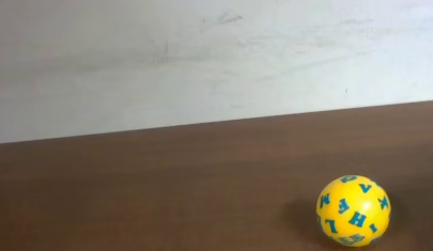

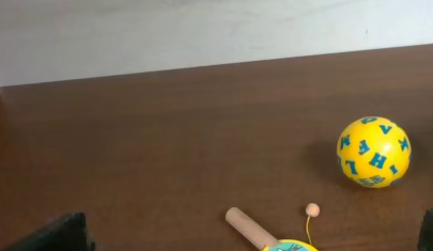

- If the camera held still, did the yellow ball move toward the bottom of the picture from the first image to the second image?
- No
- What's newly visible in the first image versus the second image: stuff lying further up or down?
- Up
